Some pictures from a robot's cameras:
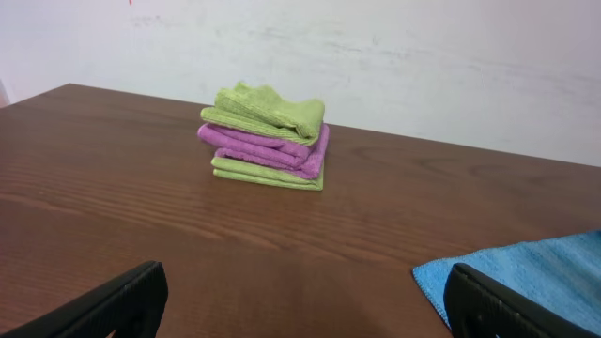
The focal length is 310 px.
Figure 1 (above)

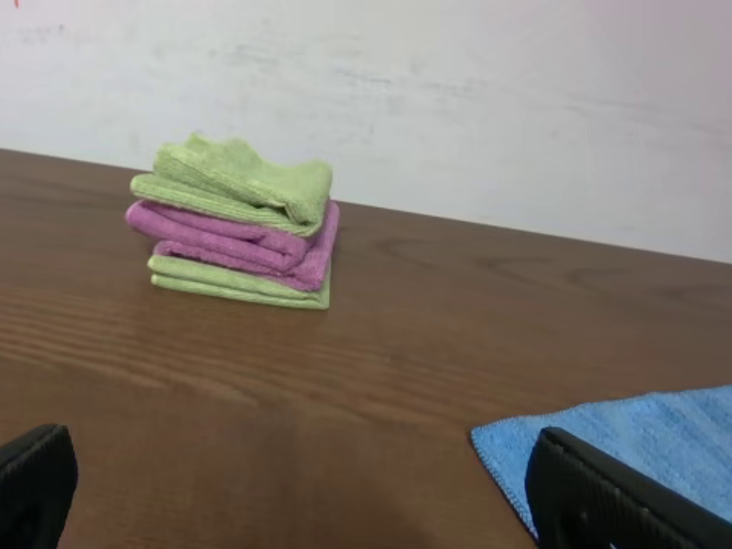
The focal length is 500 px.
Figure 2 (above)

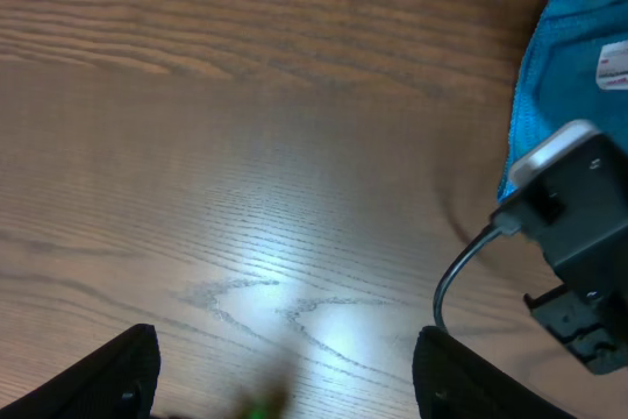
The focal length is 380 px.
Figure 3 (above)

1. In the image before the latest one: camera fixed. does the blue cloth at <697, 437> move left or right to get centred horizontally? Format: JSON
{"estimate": "left"}
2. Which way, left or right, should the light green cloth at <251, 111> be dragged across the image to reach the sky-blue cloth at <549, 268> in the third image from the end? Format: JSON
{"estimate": "right"}
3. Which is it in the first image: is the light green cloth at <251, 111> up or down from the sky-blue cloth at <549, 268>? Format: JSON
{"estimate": "up"}
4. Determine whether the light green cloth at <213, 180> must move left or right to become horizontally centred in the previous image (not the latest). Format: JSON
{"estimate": "right"}
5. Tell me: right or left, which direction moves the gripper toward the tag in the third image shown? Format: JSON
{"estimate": "right"}
